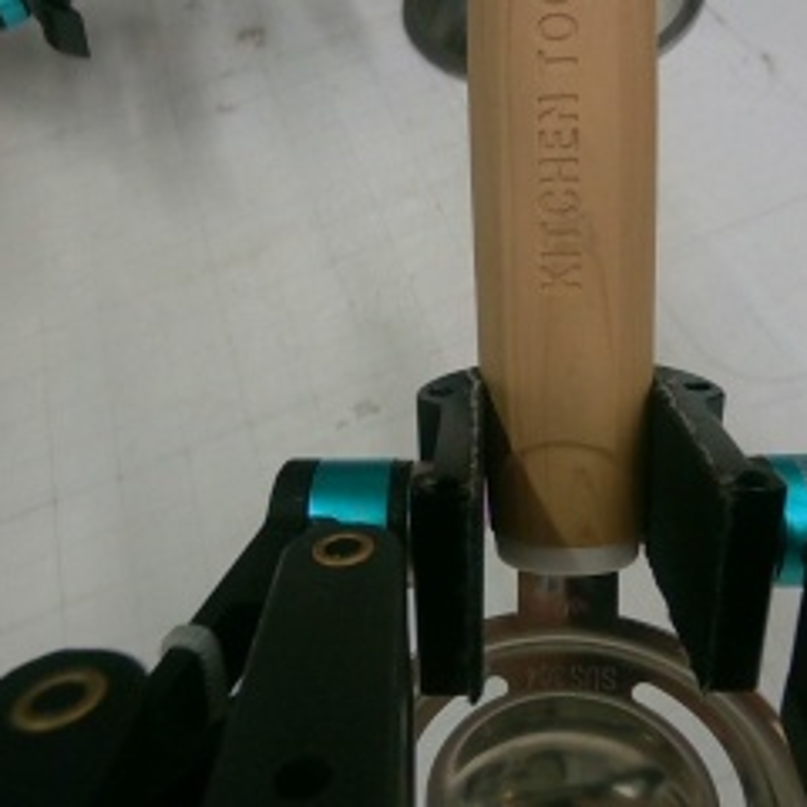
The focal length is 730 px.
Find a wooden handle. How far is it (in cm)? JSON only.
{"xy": [559, 52], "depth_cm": 9.1}
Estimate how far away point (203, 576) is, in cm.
22.7
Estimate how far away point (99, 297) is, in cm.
29.5
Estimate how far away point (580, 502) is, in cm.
10.2
